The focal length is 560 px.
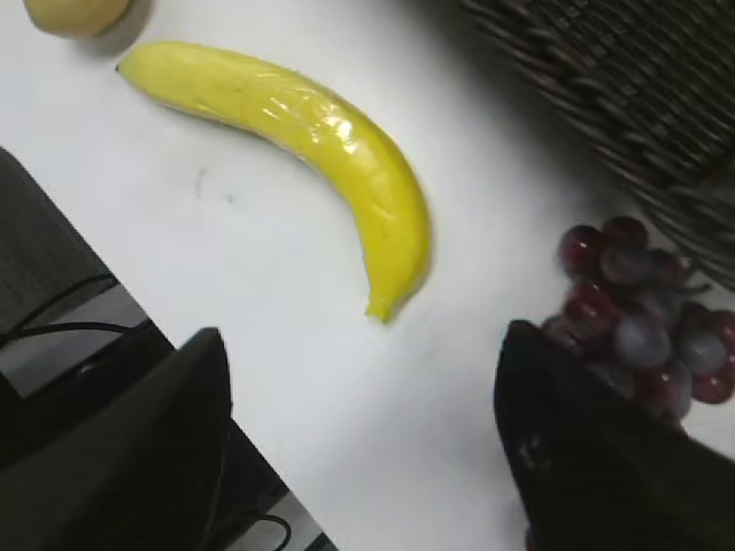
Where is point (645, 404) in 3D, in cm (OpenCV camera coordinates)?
(9.4, 5.1, 19.3)

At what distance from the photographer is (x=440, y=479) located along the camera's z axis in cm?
26.4

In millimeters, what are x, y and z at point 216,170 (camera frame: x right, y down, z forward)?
(-77, -42, 282)

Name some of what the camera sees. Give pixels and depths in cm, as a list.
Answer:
- banana (322, 125): 24.0 cm
- basket (643, 92): 23.8 cm

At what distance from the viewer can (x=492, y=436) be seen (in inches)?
10.21

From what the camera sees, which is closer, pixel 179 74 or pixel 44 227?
pixel 179 74

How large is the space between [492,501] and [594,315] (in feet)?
0.351

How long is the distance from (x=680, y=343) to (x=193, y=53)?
0.229m

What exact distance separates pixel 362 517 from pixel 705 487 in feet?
0.765

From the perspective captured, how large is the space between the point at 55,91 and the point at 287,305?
16.8 centimetres

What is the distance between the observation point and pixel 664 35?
0.239 meters

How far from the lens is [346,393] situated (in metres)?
0.273

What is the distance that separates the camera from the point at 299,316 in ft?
0.909

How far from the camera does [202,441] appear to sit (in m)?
0.104

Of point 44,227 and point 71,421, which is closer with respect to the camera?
point 71,421

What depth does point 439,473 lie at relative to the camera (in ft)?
0.867

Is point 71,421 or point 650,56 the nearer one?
point 650,56

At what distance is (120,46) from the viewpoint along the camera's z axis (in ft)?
0.954
